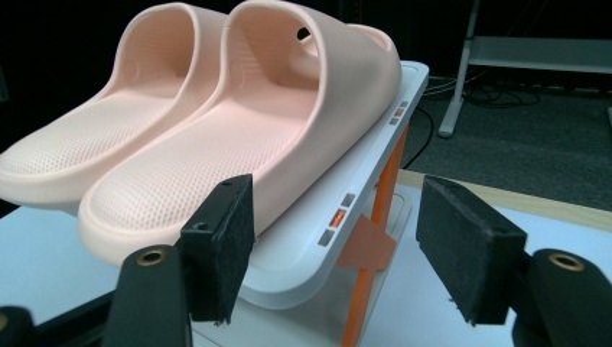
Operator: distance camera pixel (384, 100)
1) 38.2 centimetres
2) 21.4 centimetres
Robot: 2
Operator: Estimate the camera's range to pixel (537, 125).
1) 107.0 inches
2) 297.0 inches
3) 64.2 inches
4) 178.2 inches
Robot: 3
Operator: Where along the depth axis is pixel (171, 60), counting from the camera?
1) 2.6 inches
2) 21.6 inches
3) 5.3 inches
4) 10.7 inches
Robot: 4
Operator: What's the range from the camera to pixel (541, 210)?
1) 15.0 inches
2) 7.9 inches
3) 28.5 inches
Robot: 1
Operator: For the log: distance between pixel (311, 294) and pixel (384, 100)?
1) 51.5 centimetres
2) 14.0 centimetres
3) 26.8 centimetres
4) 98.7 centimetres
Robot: 2
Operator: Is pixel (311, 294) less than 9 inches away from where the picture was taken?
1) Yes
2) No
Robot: 1
